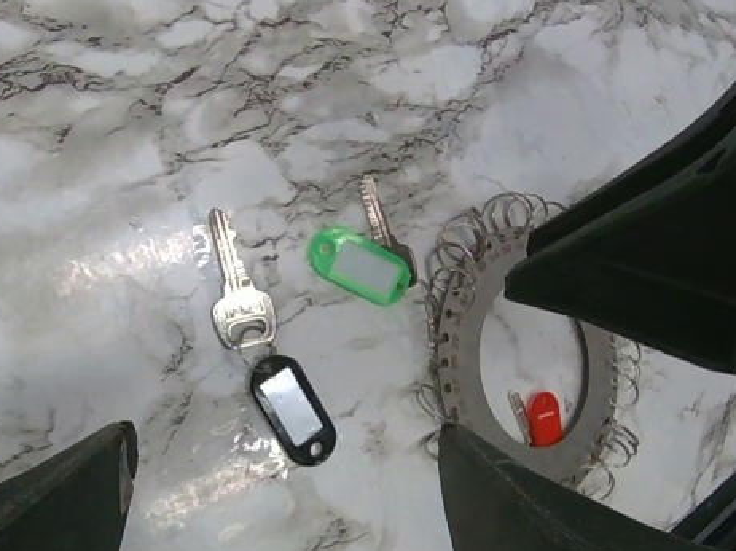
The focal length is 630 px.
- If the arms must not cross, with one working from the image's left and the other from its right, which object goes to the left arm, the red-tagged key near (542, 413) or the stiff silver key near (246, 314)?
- the stiff silver key
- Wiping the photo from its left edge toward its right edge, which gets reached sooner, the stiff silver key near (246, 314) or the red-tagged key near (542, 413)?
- the stiff silver key
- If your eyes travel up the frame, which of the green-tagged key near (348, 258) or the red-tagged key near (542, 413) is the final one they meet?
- the green-tagged key
